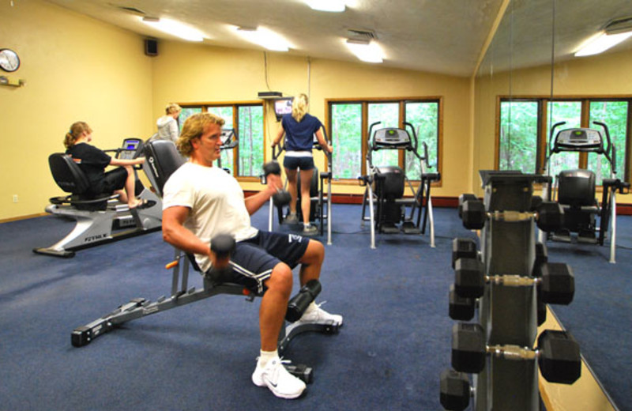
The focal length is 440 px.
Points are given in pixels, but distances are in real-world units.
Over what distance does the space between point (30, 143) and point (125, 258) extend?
3764 mm

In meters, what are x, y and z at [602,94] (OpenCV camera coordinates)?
(1.22, -0.47, 1.86)

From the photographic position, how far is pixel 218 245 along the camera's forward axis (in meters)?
1.44

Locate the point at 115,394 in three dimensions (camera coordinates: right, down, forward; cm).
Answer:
(-88, 82, 191)

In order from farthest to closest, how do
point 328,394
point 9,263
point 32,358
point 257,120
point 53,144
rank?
point 257,120 > point 53,144 > point 9,263 > point 32,358 > point 328,394

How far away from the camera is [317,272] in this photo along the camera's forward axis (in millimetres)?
2352

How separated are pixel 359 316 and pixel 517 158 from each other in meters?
1.85

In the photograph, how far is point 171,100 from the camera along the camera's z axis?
915 centimetres

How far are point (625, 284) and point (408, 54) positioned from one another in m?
5.09

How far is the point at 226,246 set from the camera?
1440 mm

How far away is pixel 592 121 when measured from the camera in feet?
6.68

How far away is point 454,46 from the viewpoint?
5371mm

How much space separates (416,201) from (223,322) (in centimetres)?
312

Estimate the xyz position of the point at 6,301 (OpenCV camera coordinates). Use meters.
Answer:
(-2.19, 0.68, 3.10)

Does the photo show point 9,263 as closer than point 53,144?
Yes

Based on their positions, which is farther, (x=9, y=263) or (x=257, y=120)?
(x=257, y=120)

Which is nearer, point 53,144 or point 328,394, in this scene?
point 328,394

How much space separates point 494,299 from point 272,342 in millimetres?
1065

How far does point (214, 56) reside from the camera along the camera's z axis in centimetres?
877

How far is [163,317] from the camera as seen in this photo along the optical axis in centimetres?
277

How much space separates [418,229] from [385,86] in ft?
12.3

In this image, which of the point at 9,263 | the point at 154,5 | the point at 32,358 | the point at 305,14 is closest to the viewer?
the point at 32,358

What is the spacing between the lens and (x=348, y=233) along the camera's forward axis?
17.8 ft
